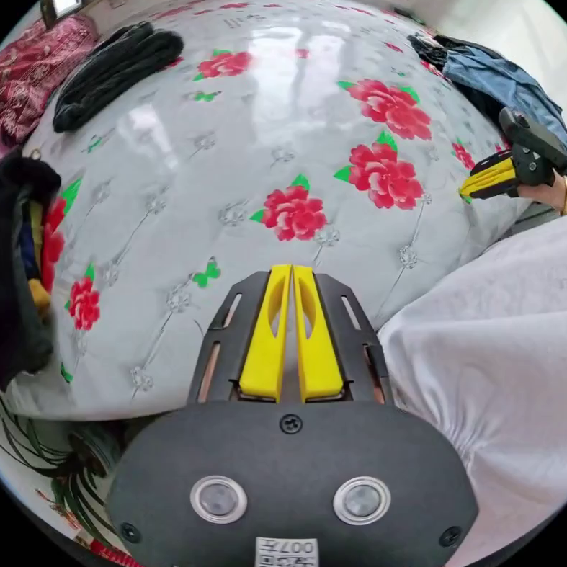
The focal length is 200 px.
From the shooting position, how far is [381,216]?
0.298 metres

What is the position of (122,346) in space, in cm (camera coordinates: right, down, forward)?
(-24.4, 10.0, 24.6)

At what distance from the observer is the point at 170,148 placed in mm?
283

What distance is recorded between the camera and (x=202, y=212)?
0.279m

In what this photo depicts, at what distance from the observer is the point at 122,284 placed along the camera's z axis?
0.846 ft

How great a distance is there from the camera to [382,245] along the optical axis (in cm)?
29.1

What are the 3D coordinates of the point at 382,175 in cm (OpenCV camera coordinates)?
(18.0, -19.6, 30.9)

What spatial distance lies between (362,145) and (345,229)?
0.637 feet

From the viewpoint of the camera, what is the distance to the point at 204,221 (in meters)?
0.278

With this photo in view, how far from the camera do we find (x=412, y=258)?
0.293 meters

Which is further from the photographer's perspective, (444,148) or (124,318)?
(444,148)

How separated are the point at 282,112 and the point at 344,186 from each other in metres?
0.204

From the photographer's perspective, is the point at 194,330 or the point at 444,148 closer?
the point at 194,330

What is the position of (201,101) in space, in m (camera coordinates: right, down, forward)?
(-0.181, -0.372, 0.296)

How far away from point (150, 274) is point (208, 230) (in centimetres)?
10.9

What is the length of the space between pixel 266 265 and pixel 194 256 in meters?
0.105

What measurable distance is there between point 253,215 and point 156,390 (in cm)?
30.2

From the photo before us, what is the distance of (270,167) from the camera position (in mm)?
294

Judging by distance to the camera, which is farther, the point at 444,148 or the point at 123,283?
the point at 444,148

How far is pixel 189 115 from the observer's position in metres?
0.292

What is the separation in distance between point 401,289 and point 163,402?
0.412m
